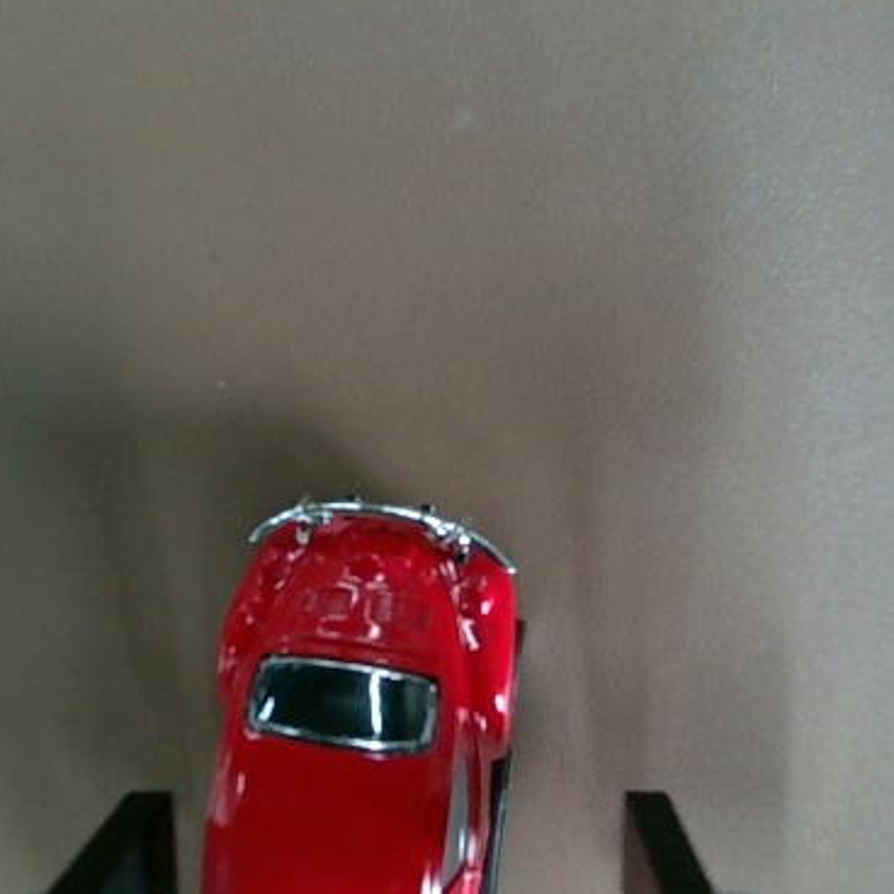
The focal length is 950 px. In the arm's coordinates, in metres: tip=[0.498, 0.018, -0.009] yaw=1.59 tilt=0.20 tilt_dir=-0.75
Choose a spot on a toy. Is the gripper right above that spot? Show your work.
Toy: pixel (353, 800)
Spot straight below the gripper: (397, 825)
Offset right in the picture ≈ 0.004 m
Offset up in the picture ≈ 0.029 m
Picture right, in the arm's axes = (cos(yaw), sin(yaw)) = (cos(1.59), sin(1.59)) = (-0.019, 1.000)
Picture up, in the arm's axes = (-sin(yaw), cos(yaw)) = (-1.000, -0.019)
Move = offset right · picture right + offset up · picture up = 0.004 · (-0.019, 1.000) + 0.029 · (-1.000, -0.019) = (-0.029, 0.003) m
New position = tip + move = (0.498, 0.018) + (-0.029, 0.003) = (0.469, 0.021) m
Distance to move = √((-0.029)² + 0.003²) = 0.029 m
Lined up (within 0.02 m)? 0.029 ≥ 0.02, so no
